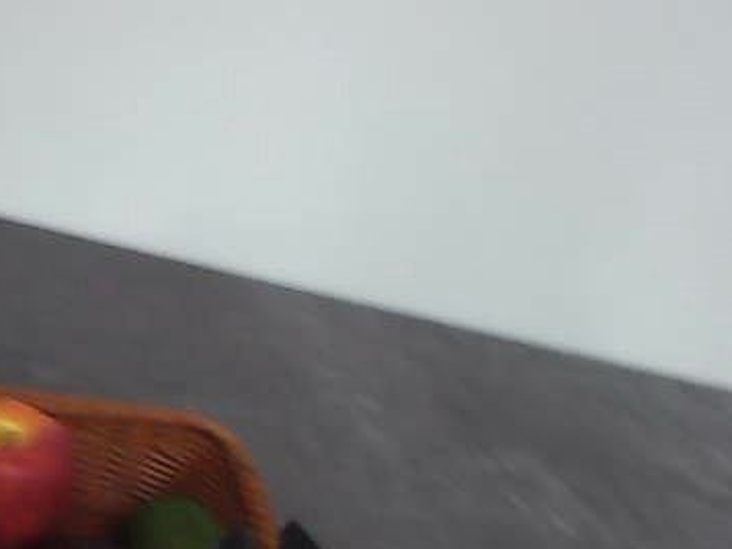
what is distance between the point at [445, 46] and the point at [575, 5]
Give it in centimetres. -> 11.2 cm
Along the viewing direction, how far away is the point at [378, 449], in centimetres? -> 70.0 cm
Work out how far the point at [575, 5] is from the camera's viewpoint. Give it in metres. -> 0.800 m
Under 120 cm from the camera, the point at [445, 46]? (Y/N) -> Y
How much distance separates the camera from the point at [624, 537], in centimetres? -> 75.9 cm
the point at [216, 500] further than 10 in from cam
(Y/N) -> Y
